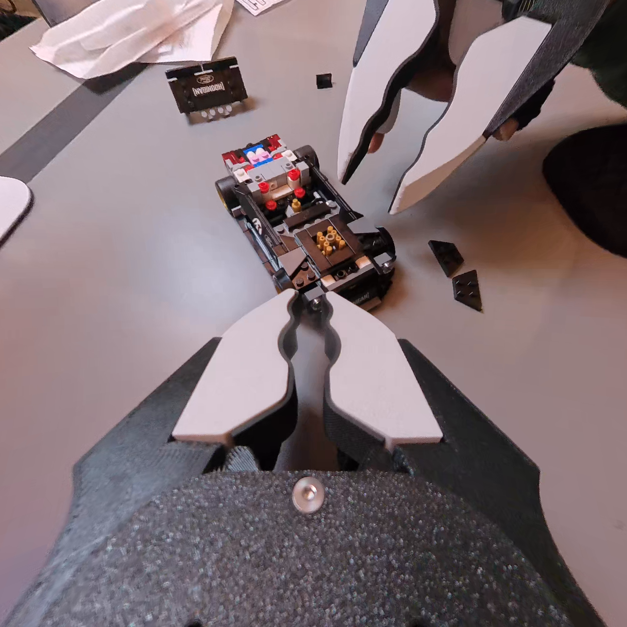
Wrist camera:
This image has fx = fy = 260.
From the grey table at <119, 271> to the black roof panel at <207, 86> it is 0.189 m.
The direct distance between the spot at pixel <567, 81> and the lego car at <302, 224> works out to 0.347 m.
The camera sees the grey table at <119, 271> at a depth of 0.188 m.
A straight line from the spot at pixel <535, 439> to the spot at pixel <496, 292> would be 0.092 m long.
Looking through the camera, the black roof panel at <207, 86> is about 0.240 m away.
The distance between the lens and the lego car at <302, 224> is 0.171 m.
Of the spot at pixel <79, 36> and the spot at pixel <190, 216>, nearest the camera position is the spot at pixel <190, 216>.
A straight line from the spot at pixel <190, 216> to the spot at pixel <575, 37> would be 0.230 m long.
